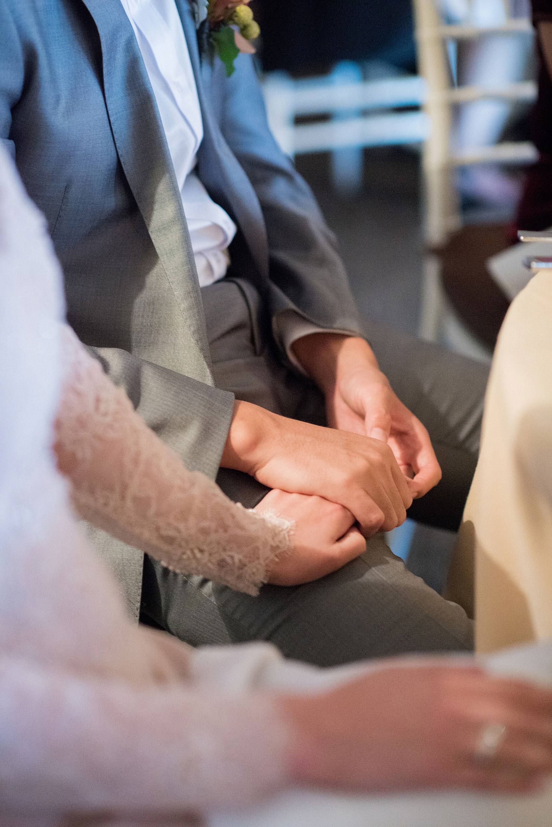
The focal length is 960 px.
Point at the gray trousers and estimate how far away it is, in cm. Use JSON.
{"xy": [369, 580], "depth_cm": 69.7}
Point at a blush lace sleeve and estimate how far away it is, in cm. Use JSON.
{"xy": [154, 487], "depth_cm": 62.6}
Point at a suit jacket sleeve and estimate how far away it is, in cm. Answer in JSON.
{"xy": [285, 211], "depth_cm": 94.7}
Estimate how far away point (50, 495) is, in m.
0.533
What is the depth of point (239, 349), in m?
0.853
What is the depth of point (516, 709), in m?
0.513
